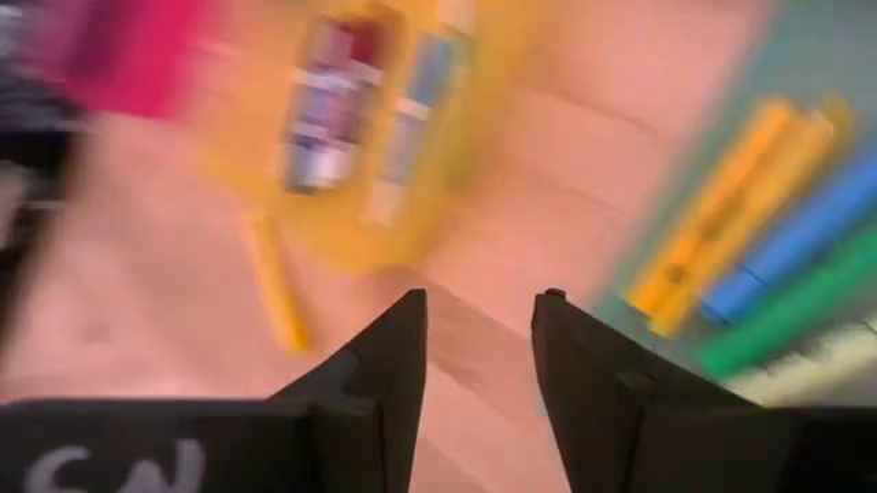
In the camera view, which side of the yellow highlighter at (737, 170), left or right, faces away from the gripper? Answer: Right.
Sweeping your gaze from the left side of the picture, which of the yellow marker at (272, 275) or the yellow highlighter at (737, 170) would you notice earlier? Answer: The yellow marker.
If the robot's leftward approach in the camera view was meant to end in line with the yellow marker at (272, 275), which error did it make, stopped short or overshot? Answer: Stopped short.
In pixel coordinates where y counts downward from the top row, which of the yellow marker at (272, 275) or the yellow highlighter at (737, 170) has the smaller y value? Answer: The yellow highlighter.
